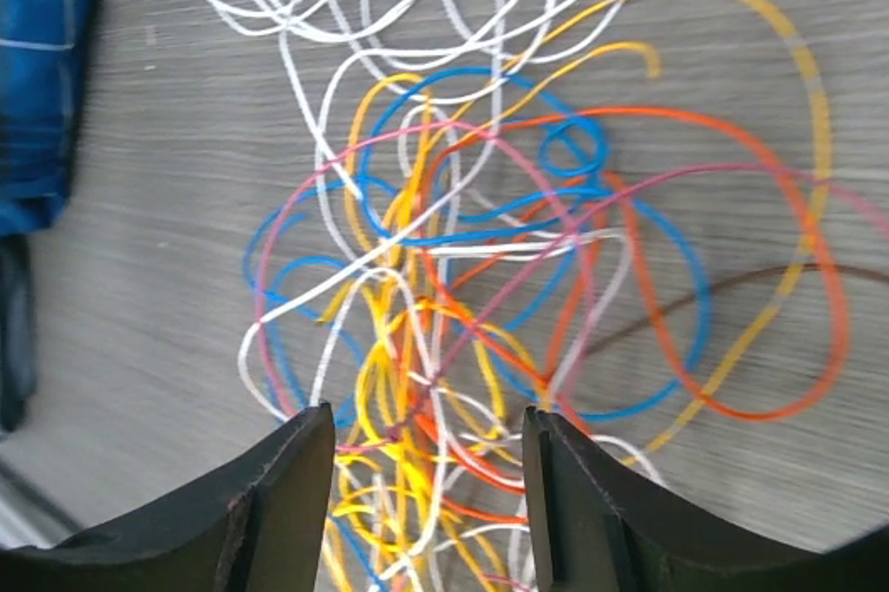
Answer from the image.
**what depth is the blue plaid cloth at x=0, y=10 at
Reply in plain English.**
The blue plaid cloth sits about 369 millimeters away.

**In this wrist-cam shot, is the blue plaid cloth right of the fingers?**
No.

